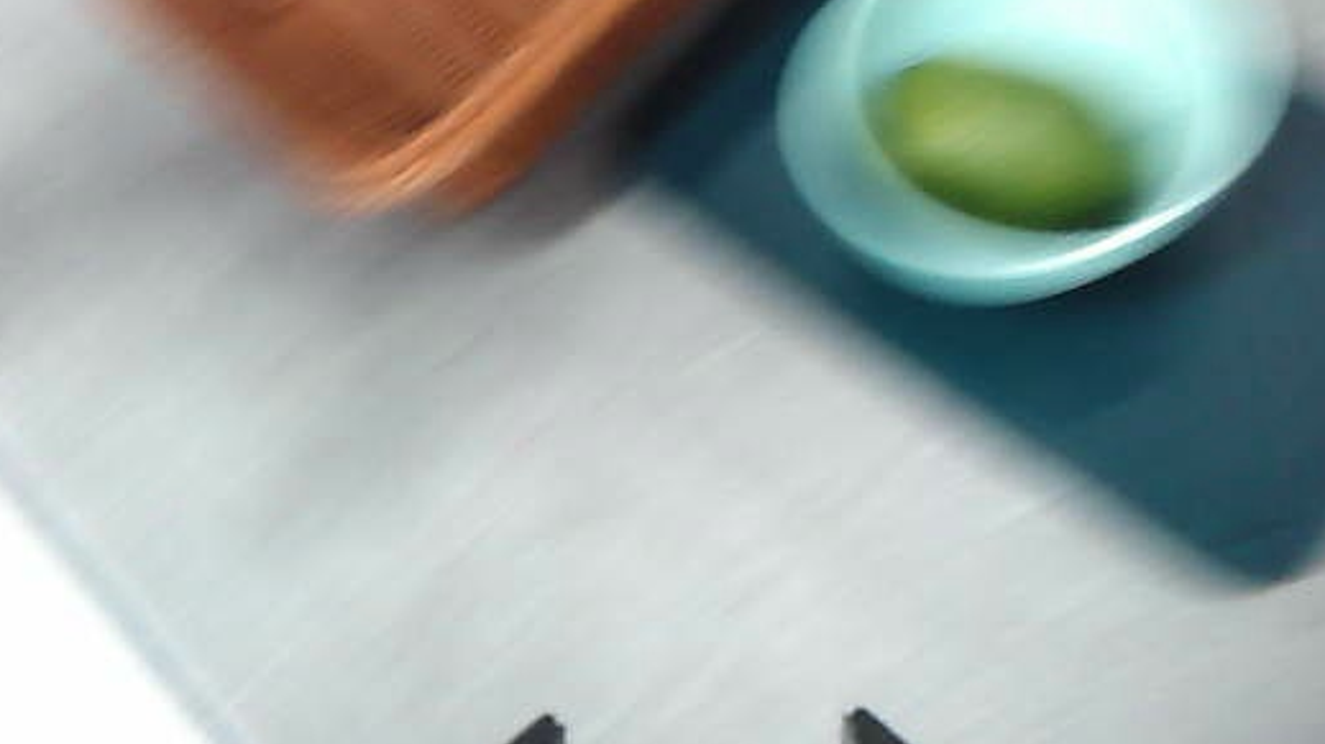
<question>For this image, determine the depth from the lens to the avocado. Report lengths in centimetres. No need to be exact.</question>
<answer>33</answer>
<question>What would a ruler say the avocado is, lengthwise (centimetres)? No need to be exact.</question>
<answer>9</answer>
